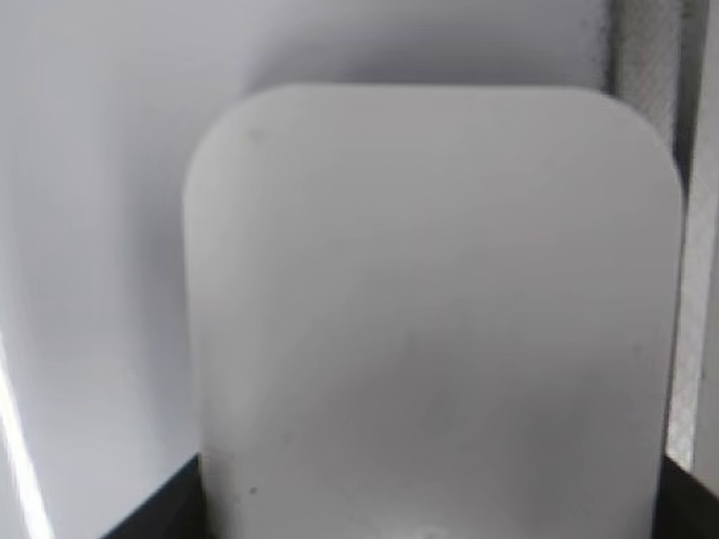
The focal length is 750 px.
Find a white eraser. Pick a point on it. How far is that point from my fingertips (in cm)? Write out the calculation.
Where the fingertips would meet: at (425, 494), depth ≈ 12.1 cm
White eraser: at (430, 396), depth ≈ 9.6 cm
Ahead = object depth − fingertip depth = 9.6 − 12.1 = -2.5 cm
Right of the fingertips ≈ 0.1 cm
Down from the fingertips ≈ -1.8 cm
Straight-line distance = √(ahead² + right² + down²) = √((-2.5)² + 0.1² + (-1.8)²) = 3.1 cm
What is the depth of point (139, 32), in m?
0.12
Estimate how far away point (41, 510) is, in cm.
15.2
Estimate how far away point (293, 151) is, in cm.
8.9
